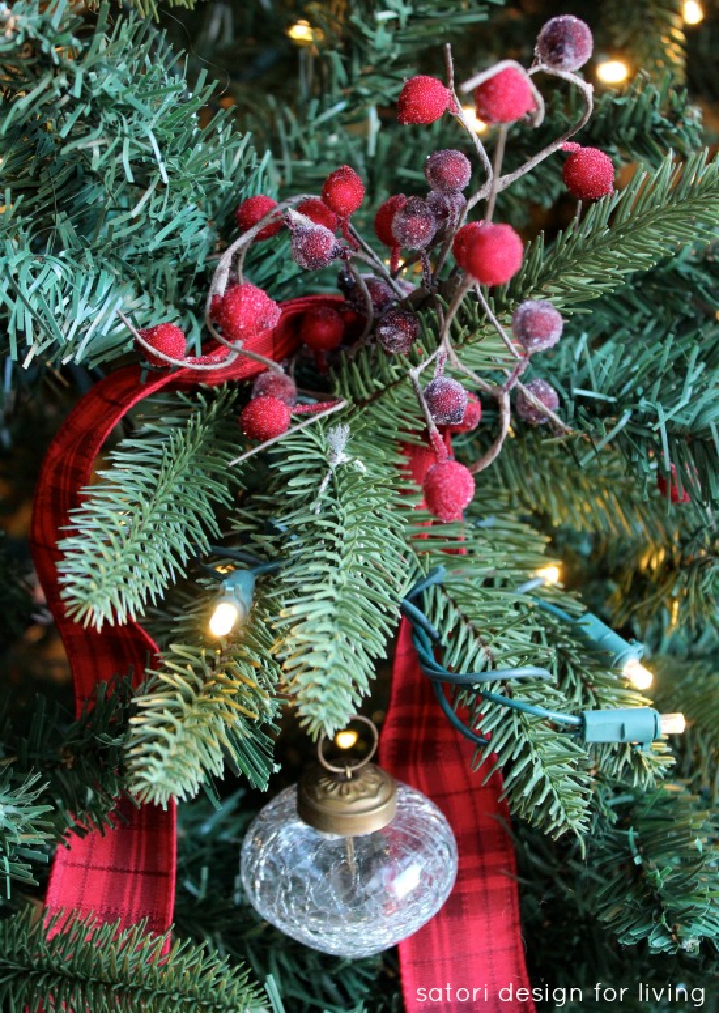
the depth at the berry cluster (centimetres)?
about 42.4 cm
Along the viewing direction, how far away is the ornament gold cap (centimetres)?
about 45.1 cm
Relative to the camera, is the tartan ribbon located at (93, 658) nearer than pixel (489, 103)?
no
